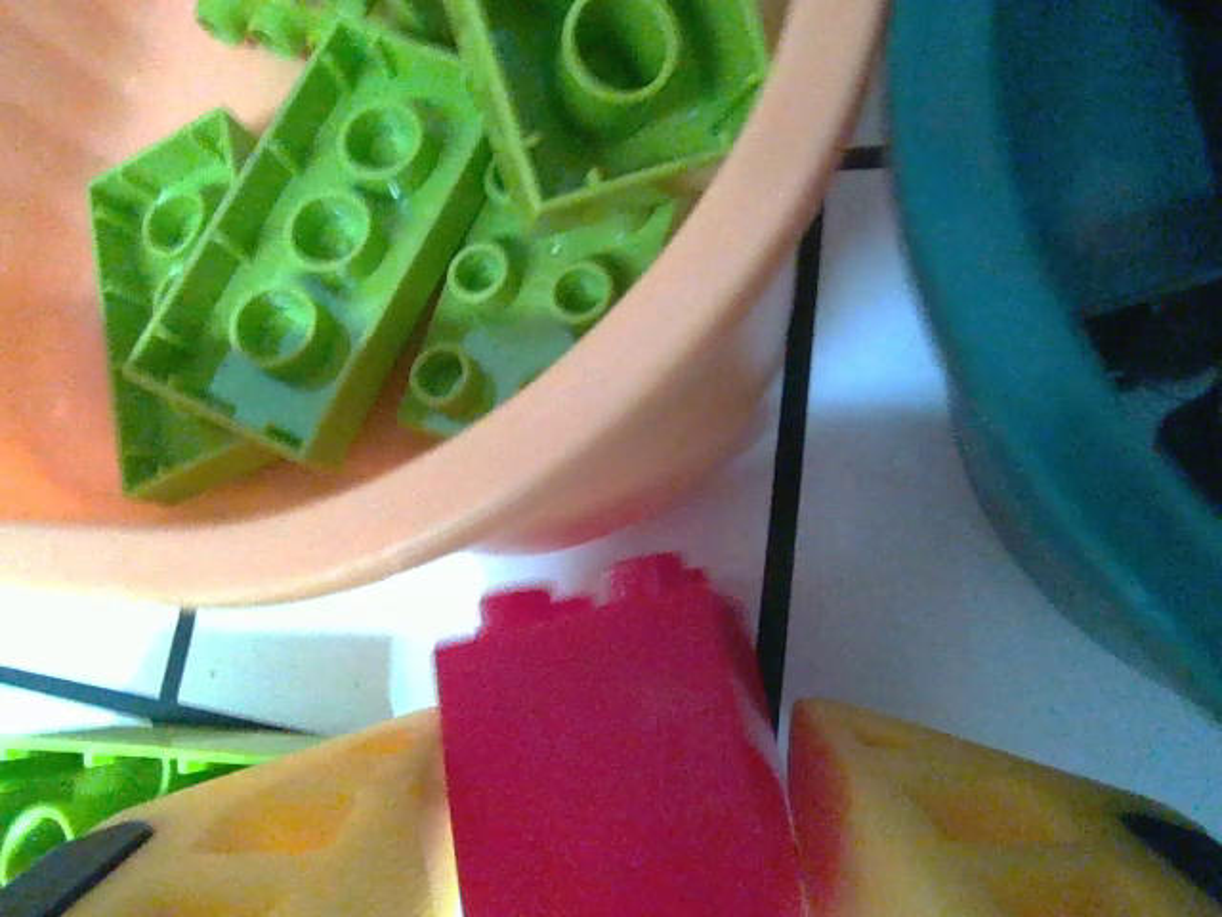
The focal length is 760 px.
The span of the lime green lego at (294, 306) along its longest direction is 6.6 cm.
